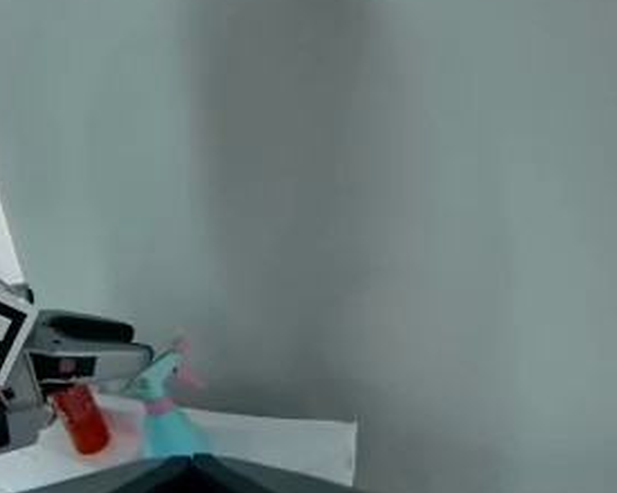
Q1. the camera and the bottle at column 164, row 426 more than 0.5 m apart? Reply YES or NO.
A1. NO

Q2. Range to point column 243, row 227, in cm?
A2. 49.6 cm

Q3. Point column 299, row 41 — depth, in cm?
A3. 41.7 cm

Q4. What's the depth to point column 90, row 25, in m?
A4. 0.432 m

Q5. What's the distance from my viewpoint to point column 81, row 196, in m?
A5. 0.521 m

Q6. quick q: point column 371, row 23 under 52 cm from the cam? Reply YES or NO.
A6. YES

